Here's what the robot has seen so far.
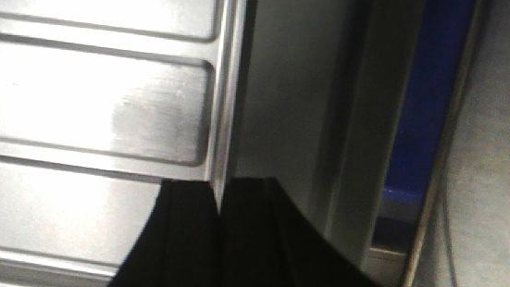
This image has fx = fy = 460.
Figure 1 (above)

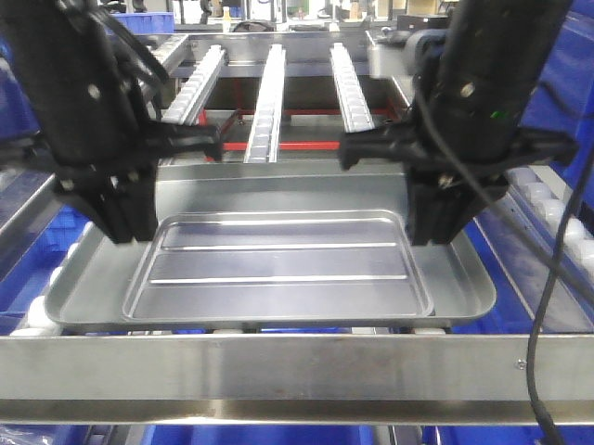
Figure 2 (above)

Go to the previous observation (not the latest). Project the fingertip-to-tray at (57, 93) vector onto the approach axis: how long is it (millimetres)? Around 47 mm to go.
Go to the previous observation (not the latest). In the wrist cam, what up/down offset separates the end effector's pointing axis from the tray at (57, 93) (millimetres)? Jog 12 mm up.
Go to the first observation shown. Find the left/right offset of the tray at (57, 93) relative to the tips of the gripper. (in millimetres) That's 54 mm left.
